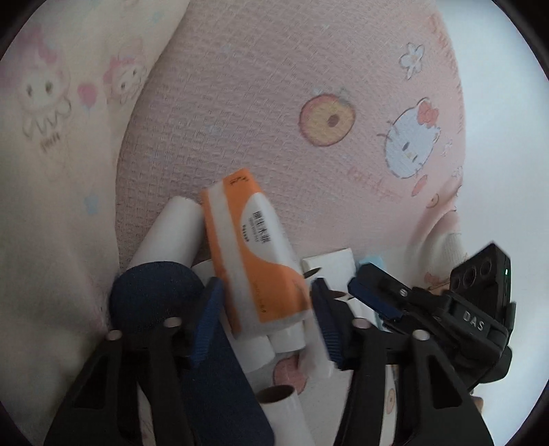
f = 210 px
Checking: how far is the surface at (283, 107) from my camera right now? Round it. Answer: Close to 16 cm.
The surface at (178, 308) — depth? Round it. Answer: The camera is 10 cm from the surface at (178, 308).
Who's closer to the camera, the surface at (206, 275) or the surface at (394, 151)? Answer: The surface at (206, 275) is closest.
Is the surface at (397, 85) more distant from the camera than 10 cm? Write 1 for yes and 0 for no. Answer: 1
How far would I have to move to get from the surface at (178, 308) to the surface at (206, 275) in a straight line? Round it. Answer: Straight line: 5 cm.
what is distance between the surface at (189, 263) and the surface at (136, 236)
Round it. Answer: It comes to 7 cm.
